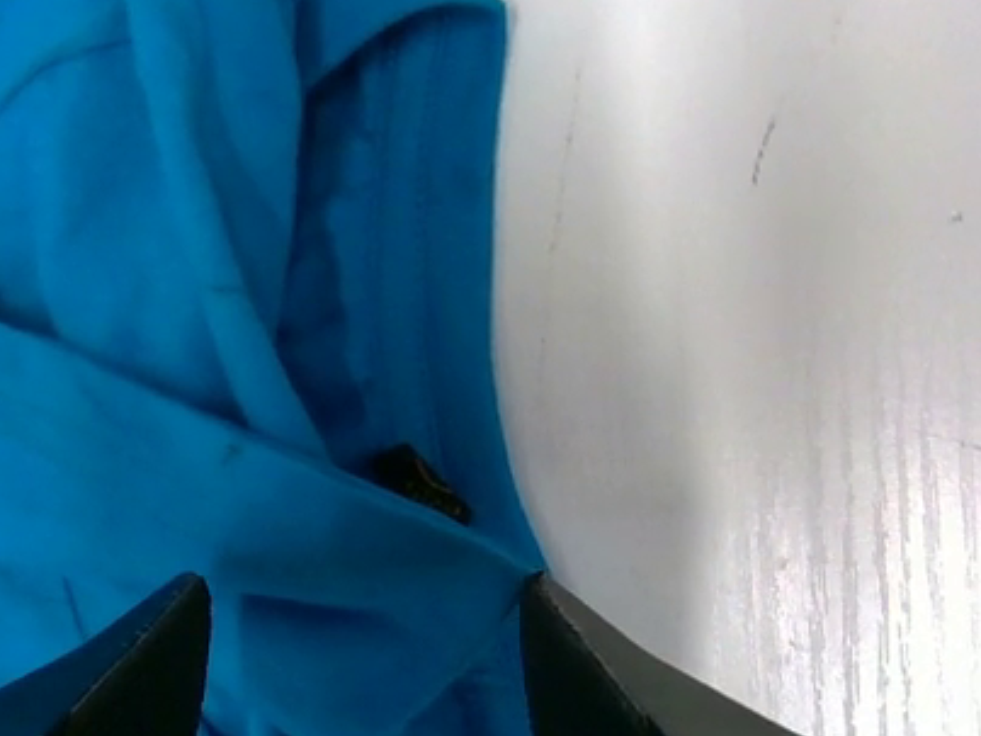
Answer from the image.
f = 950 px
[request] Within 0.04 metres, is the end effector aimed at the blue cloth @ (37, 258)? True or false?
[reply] false
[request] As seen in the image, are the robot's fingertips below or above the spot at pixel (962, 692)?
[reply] above
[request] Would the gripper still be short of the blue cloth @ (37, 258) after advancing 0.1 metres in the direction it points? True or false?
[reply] false
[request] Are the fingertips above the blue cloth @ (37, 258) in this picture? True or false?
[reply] false
